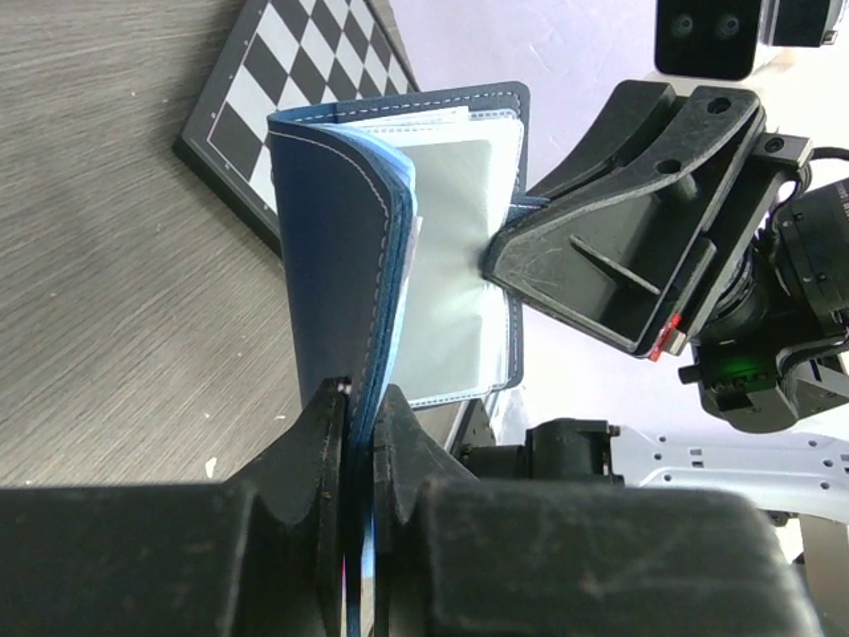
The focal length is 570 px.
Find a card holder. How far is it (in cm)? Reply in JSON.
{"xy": [395, 279], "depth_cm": 9.4}
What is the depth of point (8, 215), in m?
0.234
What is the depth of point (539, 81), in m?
0.645
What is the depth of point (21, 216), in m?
0.239
